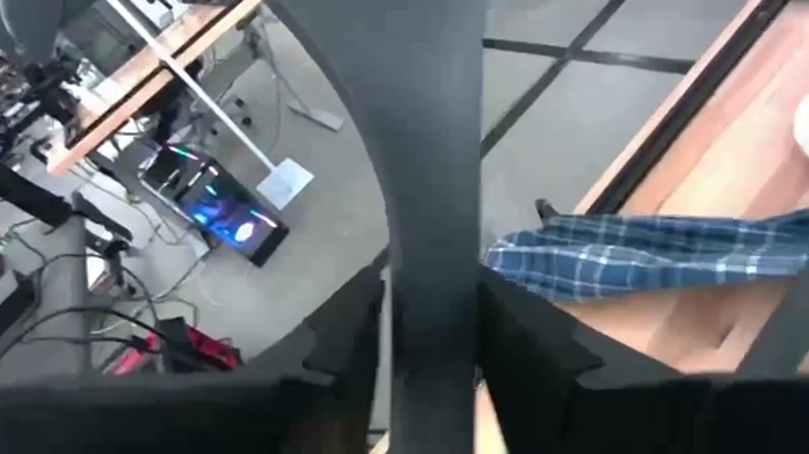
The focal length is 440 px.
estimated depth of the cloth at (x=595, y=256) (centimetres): 43.1
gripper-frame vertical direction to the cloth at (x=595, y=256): down
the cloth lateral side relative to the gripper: right
